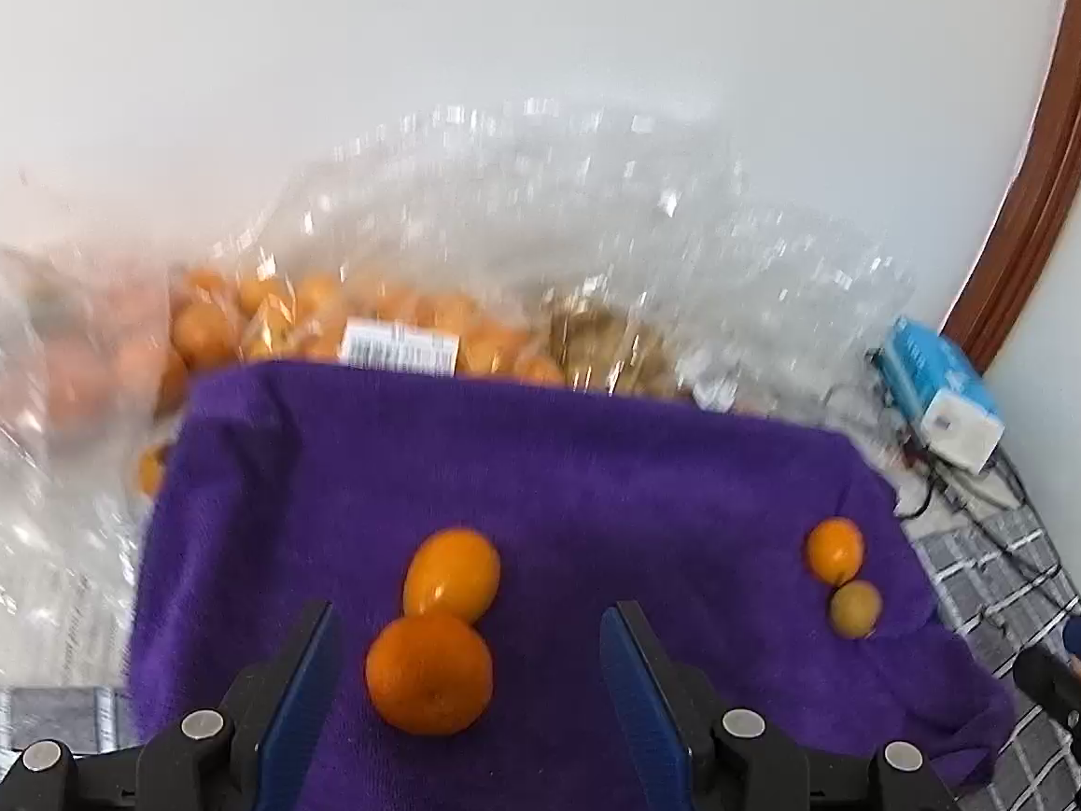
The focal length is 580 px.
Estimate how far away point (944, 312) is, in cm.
47.9
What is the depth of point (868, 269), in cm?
30.8
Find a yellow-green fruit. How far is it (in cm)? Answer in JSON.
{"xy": [856, 608], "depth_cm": 22.1}
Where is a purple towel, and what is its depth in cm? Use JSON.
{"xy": [576, 472], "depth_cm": 27.3}
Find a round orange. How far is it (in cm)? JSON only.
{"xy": [428, 673], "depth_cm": 16.0}
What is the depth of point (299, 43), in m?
0.24
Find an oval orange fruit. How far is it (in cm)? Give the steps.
Pixel: (452, 575)
Opposite edges: (407, 569), (499, 581)
Apparent size = sqrt((499 - 407)^2 + (581 - 569)^2) = 93 px
Physical size ≈ 3.2 cm
Depth = focal length * physical size / apparent size = 580 * 3.2 / 93 = 20.0 cm
